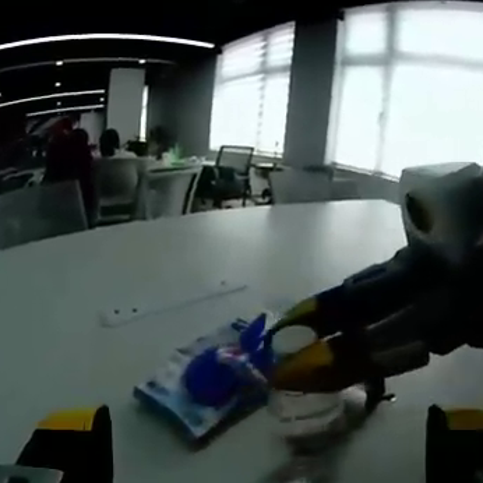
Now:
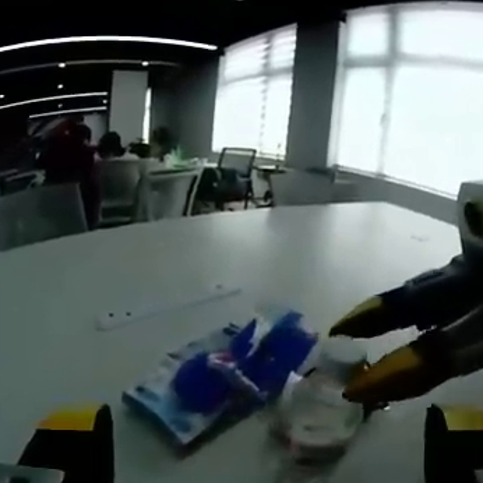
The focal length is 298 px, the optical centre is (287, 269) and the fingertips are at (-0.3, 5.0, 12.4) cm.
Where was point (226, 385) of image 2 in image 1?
[236, 379]
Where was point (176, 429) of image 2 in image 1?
[189, 422]
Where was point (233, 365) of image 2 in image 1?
[244, 358]
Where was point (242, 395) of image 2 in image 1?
[252, 388]
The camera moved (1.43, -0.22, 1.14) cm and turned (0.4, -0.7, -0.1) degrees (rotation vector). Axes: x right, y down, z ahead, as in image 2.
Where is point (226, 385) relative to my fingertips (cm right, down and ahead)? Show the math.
Same point in image 1: (236, 379)
Lens distortion: too large to triangulate
Depth ≈ 34.8 cm
Right of the camera ≈ -7.6 cm
Down from the camera ≈ 14.6 cm
Offset = (right, down, depth) - fingertips = (-7.6, 14.6, 34.8) - (-0.3, 5.0, 12.4) = (-7.3, 9.6, 22.4) cm
Between the fingers? no
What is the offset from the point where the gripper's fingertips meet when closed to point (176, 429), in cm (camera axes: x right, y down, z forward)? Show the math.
Same point in image 1: (189, 422)
Lens distortion: too large to triangulate
Depth ≈ 29.0 cm
Right of the camera ≈ -12.8 cm
Down from the camera ≈ 18.4 cm
Offset = (right, down, depth) - fingertips = (-12.8, 18.4, 29.0) - (-0.3, 5.0, 12.4) = (-12.5, 13.4, 16.6) cm
Between the fingers? no
